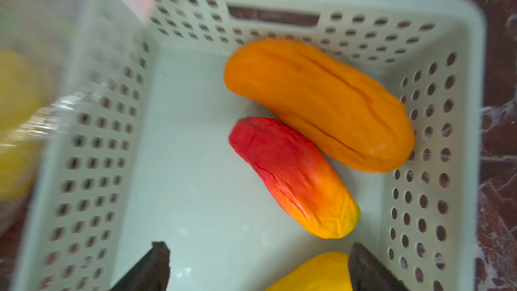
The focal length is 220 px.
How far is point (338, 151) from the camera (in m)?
0.164
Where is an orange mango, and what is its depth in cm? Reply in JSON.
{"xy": [319, 103], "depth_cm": 15.5}
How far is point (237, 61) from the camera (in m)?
0.174
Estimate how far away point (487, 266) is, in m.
0.185
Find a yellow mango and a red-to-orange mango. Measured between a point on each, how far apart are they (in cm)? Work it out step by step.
Yellow mango: at (312, 288), depth ≈ 15.2 cm
Red-to-orange mango: at (292, 177), depth ≈ 16.3 cm
Gap in the image plane ≈ 7.1 cm
Depth gap = 16.3 - 15.2 = 1.1 cm
Distance = sqrt(gap in the image plane^2 + depth gap^2) = sqrt(7.1^2 + 1.1^2) = 7.2 cm
